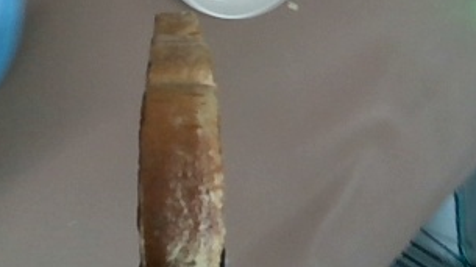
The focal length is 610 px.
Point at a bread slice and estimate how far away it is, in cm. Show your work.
Pixel: (181, 230)
Endpoints: (139, 158), (220, 156)
Apparent size = sqrt((220 - 139)^2 + (158 - 156)^2) = 81 px
Physical size: about 1.7 cm
Distance = focal length * physical size / apparent size = 610 * 1.7 / 81 = 12.8 cm
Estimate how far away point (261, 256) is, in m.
0.708
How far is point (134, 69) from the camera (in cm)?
51.9
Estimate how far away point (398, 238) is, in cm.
91.2
